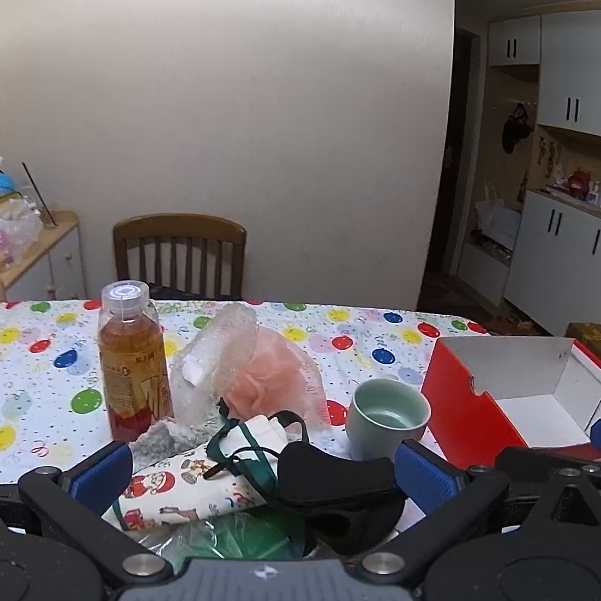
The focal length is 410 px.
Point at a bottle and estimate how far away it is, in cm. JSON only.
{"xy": [130, 334], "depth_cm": 34.0}
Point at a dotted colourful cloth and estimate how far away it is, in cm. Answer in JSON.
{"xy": [30, 407], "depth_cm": 45.4}
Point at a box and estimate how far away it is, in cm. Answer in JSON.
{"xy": [509, 390], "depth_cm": 51.7}
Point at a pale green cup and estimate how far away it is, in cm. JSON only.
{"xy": [388, 412], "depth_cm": 44.4}
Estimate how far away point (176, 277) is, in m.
1.332
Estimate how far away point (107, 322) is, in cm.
33.7
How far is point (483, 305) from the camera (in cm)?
263.9
